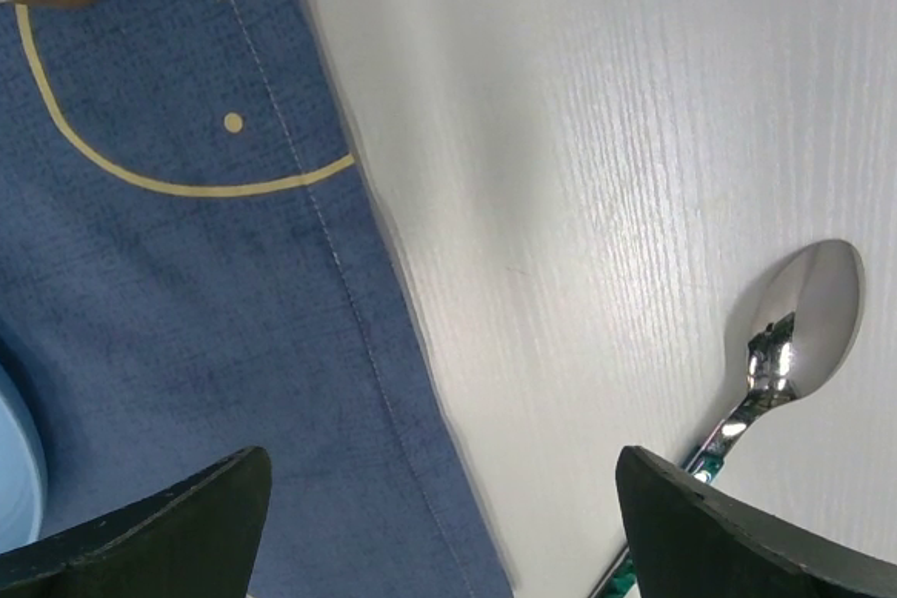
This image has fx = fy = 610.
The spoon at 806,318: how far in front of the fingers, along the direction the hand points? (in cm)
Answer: 8.5
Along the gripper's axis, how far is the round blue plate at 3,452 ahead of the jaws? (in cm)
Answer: 6.9
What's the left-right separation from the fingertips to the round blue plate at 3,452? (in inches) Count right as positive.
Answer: -8.1
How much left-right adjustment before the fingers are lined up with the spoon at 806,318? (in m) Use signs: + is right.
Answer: 0.140
